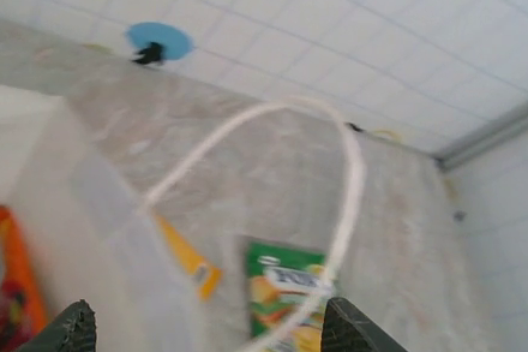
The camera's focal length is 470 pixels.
Prompt: Which half of the photo should I crop off to remove the orange packet located at (x=6, y=286), right or left?
(1) left
(2) right
Response: 1

Prompt: If the camera pans left, will the orange packet located at (x=6, y=286) drift toward the middle of the frame?
(1) no
(2) yes
Response: 2

